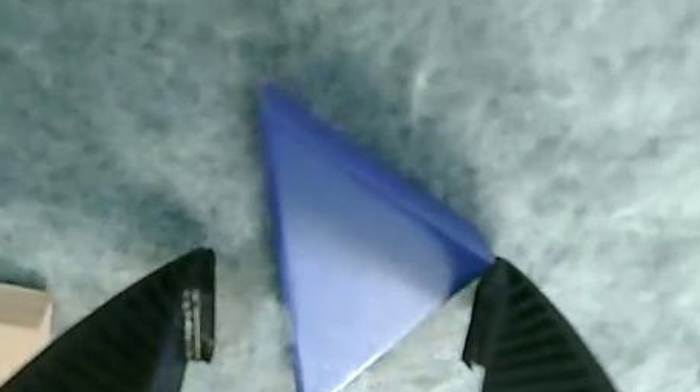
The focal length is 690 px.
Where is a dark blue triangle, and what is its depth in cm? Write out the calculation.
Position in the image: (374, 252)
Edge pixels: (278, 251), (469, 223)
Size in pixels = sqrt((469 - 278)^2 + (251 - 223)^2) = 193 px
Physical size ≈ 3.2 cm
Depth = focal length * physical size / size in pixels = 690 * 3.2 / 193 = 11.4 cm
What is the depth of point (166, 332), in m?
0.102
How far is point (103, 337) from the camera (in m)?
0.098
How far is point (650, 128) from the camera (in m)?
0.107
